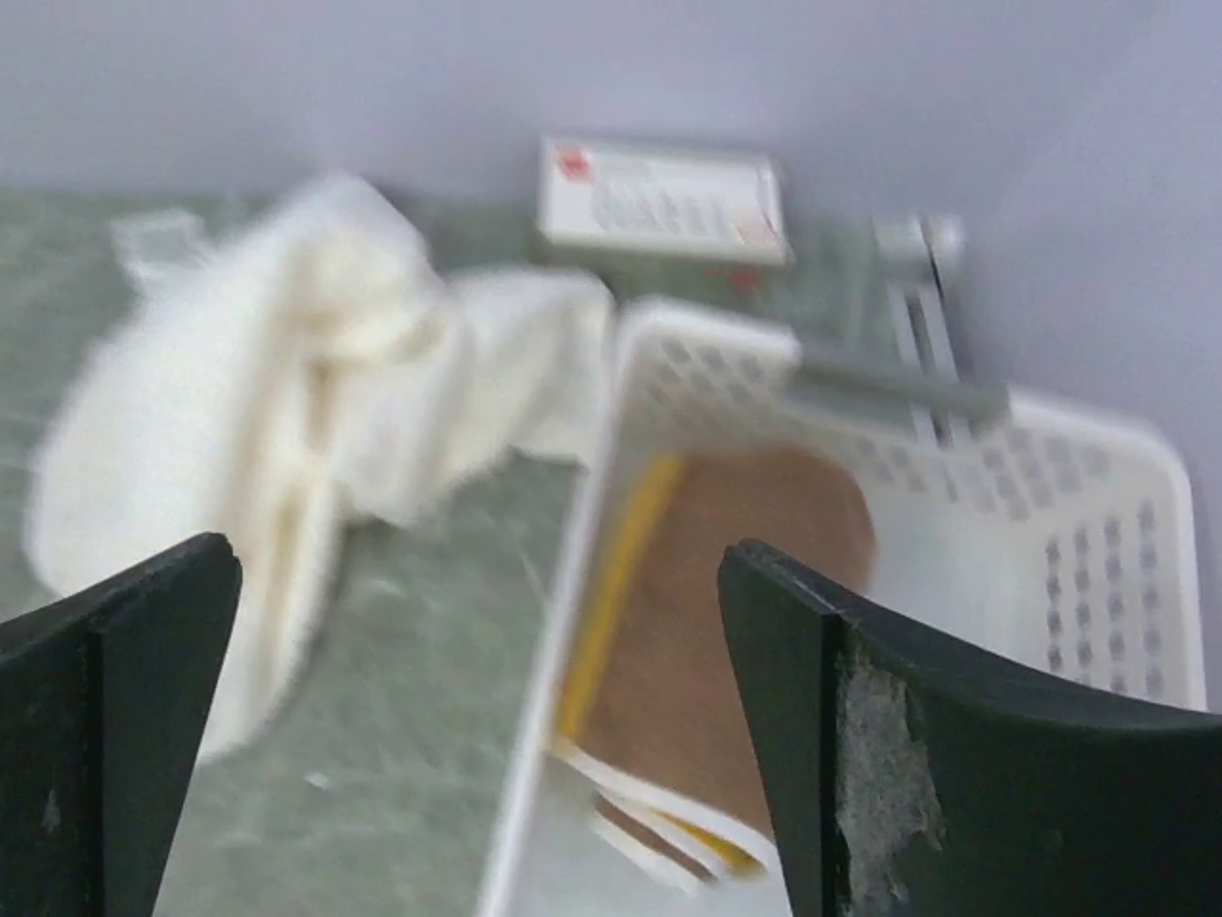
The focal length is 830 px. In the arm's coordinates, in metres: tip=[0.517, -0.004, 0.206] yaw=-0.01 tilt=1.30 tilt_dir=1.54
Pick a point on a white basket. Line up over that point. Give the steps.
White basket: pixel (1035, 533)
Where the gripper would land: (458, 708)
Error right in the image ≈ 0.240 m
Error up in the image ≈ 0.070 m
Image right, in the arm's axes = (cos(yaw), sin(yaw)) = (cos(-0.01), sin(-0.01)) = (1.000, -0.010)
Image up, in the arm's axes = (-sin(yaw), cos(yaw)) = (0.010, 1.000)
Move = error right × image right + error up × image up = 0.240 × (1.000, -0.010) + 0.070 × (0.010, 1.000) = (0.241, 0.068) m
Target = tip + move = (0.517, -0.004) + (0.241, 0.068) = (0.758, 0.064) m
Length of the move = √(0.241² + 0.068²) = 0.250 m
Lined up before the move (within 0.02 m)? 0.250 ≥ 0.02, so no
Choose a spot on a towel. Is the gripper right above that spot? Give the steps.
Towel: pixel (316, 381)
Where the gripper would land: (458, 708)
Error right in the image ≈ -0.058 m
Error up in the image ≈ 0.109 m
Image right, in the arm's axes = (cos(yaw), sin(yaw)) = (cos(-0.01), sin(-0.01)) = (1.000, -0.010)
Image up, in the arm's axes = (-sin(yaw), cos(yaw)) = (0.010, 1.000)
Move = error right × image right + error up × image up = -0.058 × (1.000, -0.010) + 0.109 × (0.010, 1.000) = (-0.057, 0.110) m
Target = tip + move = (0.517, -0.004) + (-0.057, 0.110) = (0.460, 0.106) m
Length of the move = √((-0.057)² + 0.110²) = 0.124 m
Lined up (within 0.02 m)? 0.124 ≥ 0.02, so no
